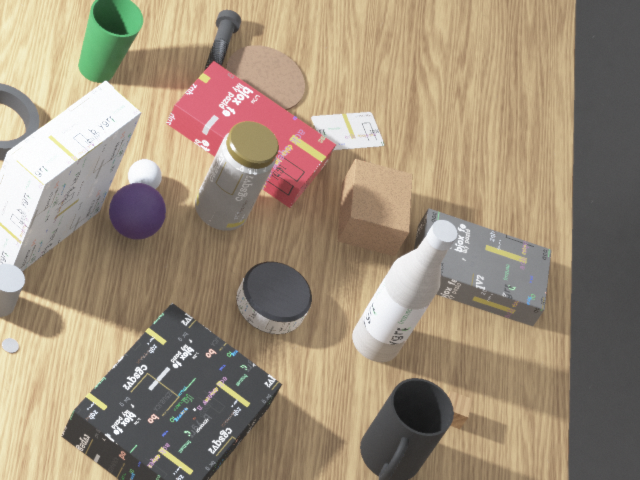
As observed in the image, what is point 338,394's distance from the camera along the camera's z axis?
2818mm

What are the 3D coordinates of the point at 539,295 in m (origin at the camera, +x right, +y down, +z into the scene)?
(0.268, 0.068, 2.952)

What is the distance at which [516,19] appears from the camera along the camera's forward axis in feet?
10.741

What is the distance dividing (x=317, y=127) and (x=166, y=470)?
604 mm

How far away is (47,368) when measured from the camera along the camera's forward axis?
8.890ft

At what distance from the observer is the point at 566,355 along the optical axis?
2.962 m

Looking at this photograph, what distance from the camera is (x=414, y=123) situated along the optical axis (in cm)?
310.4

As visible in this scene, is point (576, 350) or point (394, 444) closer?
point (394, 444)

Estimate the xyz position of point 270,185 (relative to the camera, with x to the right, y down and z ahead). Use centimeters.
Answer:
(-6.0, -6.6, 294.6)

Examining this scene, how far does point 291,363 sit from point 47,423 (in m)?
0.314

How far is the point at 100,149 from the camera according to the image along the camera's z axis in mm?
2683

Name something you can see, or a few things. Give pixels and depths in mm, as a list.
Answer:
- bottle (403, 296): 2761 mm

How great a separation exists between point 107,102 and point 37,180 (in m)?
0.144

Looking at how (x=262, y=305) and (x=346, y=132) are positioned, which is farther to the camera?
(x=346, y=132)

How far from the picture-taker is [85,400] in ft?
8.640

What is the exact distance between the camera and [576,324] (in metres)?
3.995

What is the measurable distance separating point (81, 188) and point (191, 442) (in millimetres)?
320

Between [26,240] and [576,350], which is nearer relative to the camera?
[26,240]
